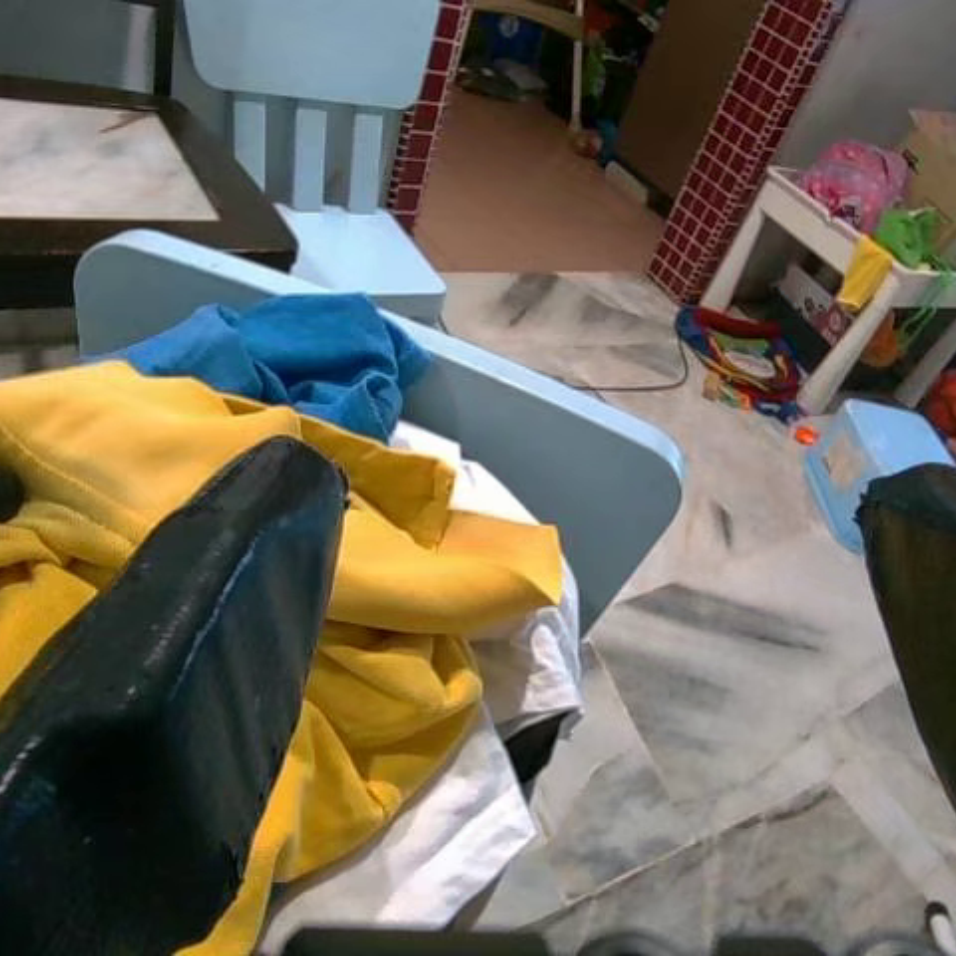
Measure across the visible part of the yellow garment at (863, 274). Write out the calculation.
True size ≈ 13.6 cm
Endpoints: (848, 306), (878, 246)
Size in the image = √((878 - 848)² + (306 - 246)²) = 67 px
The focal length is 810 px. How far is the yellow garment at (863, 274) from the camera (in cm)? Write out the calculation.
Depth = focal length · true size / size in the image = 810 · 13.6 / 67 = 164.4 cm
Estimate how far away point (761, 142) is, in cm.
183.1
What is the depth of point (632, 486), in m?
0.464
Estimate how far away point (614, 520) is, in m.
0.475
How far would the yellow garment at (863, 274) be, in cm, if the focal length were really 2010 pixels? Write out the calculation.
Depth = focal length · true size / size in the image = 2010 · 13.6 / 67 = 408.0 cm
